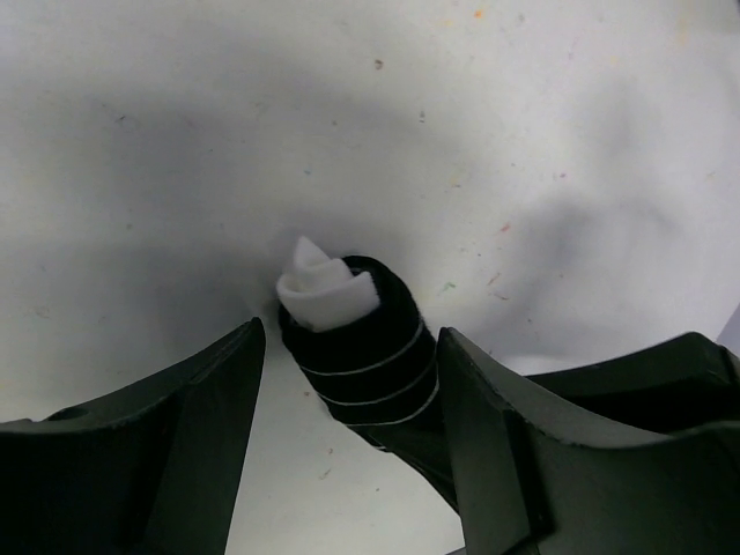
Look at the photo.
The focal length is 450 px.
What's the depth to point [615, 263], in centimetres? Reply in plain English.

Relative to the camera, point [615, 263] sits at a depth of 29cm.

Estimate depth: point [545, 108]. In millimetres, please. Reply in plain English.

The camera is separated from point [545, 108] by 192mm.

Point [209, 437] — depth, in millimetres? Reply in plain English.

Relative to the camera, point [209, 437] sits at a depth of 100mm.

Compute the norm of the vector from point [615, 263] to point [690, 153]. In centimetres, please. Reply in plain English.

The real-world distance between point [615, 263] and point [690, 153] is approximately 8cm.

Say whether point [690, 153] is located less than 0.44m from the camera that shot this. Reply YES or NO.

YES

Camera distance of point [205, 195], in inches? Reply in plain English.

Measured from the camera, point [205, 195] is 5in away.

